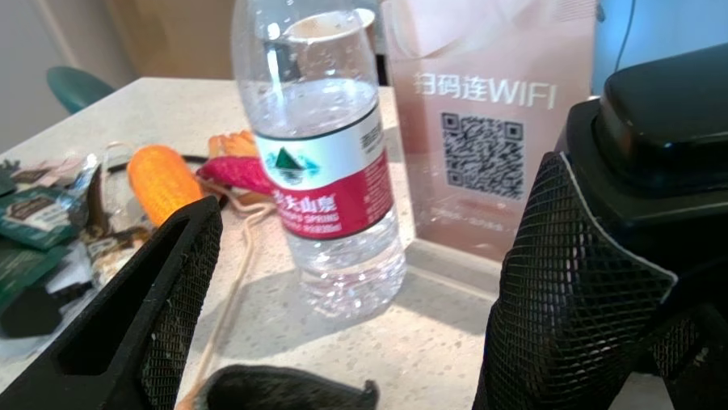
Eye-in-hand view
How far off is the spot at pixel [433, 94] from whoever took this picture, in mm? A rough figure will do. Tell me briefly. Approximately 271 millimeters.
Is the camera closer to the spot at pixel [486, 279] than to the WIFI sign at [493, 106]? no
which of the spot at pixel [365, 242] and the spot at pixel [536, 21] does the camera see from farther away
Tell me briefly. That would be the spot at pixel [365, 242].
